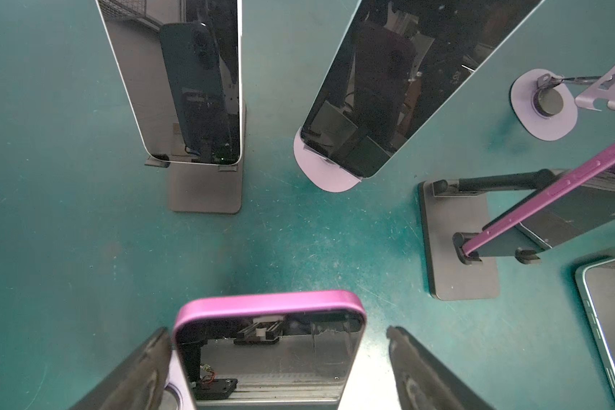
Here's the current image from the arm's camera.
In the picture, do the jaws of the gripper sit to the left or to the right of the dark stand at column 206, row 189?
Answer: Right
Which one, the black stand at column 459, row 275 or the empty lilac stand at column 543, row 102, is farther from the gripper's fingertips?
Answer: The empty lilac stand
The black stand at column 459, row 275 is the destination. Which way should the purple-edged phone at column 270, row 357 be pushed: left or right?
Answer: Right
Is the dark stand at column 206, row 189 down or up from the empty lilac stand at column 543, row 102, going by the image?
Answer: Down
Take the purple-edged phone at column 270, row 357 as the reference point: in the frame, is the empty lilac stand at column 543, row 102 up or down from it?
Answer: Up
